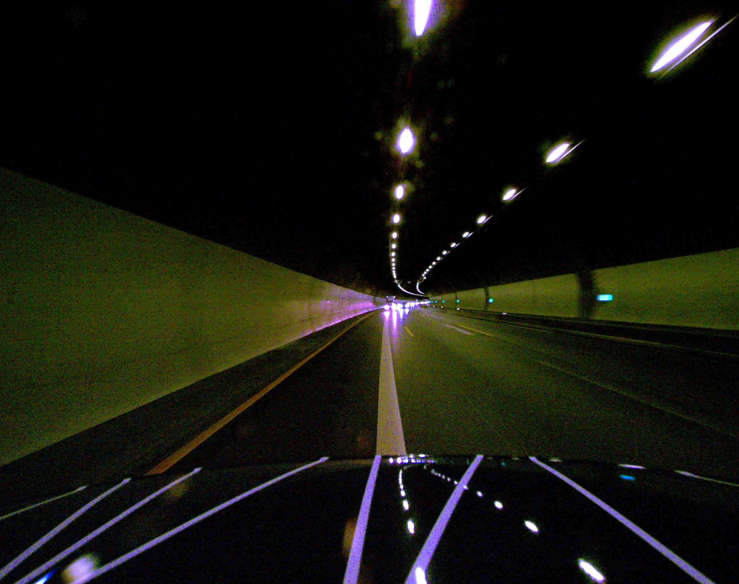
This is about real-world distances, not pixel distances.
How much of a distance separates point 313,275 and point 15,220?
12733 millimetres

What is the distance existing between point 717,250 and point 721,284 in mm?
1318

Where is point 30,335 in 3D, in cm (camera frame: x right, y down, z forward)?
(-388, 51, 356)

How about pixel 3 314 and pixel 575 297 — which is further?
pixel 575 297

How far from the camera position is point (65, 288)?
13.0 feet

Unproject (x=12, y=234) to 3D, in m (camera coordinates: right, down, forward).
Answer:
(-3.81, -0.60, 3.37)

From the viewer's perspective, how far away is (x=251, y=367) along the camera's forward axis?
320 inches

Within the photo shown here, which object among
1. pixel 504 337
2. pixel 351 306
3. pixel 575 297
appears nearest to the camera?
pixel 504 337

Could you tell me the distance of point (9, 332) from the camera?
11.1ft

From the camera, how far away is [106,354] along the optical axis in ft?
14.7

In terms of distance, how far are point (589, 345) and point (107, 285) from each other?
463 inches

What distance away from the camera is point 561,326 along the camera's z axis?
487 inches

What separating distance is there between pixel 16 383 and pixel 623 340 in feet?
42.8

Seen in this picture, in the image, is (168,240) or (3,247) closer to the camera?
(3,247)

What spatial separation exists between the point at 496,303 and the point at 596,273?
1763cm

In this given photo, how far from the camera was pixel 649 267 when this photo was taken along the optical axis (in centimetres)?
1399

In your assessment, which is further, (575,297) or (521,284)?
(521,284)

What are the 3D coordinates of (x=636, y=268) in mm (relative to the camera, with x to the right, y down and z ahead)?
(13434, -1171, 14726)

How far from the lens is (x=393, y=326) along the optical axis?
19.3 metres

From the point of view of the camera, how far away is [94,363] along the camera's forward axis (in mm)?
4252

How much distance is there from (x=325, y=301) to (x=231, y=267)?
1253 centimetres

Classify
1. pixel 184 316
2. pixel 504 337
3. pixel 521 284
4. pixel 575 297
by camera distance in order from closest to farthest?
pixel 184 316 < pixel 504 337 < pixel 575 297 < pixel 521 284

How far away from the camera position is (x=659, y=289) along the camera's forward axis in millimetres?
13606
